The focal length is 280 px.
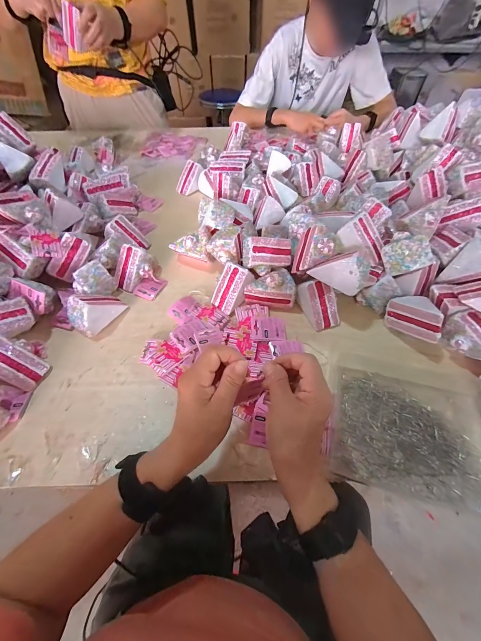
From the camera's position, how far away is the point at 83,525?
27.0cm

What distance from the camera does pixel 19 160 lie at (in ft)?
2.057

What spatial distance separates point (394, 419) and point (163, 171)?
85.5cm

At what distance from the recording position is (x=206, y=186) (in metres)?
0.757

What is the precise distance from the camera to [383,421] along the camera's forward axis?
39.3 centimetres

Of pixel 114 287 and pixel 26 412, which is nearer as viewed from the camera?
pixel 26 412

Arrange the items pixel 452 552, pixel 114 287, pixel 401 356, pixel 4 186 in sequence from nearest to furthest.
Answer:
pixel 401 356
pixel 114 287
pixel 4 186
pixel 452 552

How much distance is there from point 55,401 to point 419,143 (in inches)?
38.06

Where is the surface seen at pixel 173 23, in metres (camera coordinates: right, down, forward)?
(-0.355, -1.566, 1.467)

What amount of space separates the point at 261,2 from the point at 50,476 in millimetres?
2115

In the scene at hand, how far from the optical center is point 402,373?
0.437m

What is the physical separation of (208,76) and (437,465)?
204.4 cm

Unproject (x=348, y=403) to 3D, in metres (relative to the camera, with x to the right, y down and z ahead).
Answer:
(0.160, 0.124, 0.412)

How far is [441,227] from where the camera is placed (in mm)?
542

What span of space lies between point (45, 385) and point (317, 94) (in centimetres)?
126.6

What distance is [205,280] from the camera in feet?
1.879

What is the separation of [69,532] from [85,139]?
110.4cm

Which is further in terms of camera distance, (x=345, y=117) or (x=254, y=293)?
(x=345, y=117)

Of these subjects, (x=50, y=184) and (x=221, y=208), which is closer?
(x=221, y=208)

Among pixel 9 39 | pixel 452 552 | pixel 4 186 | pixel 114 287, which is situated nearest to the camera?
pixel 114 287

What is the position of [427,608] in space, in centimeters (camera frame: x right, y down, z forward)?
(54.4, 83.7, 80.9)

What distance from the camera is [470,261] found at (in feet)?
1.443

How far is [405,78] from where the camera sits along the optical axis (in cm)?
206.4
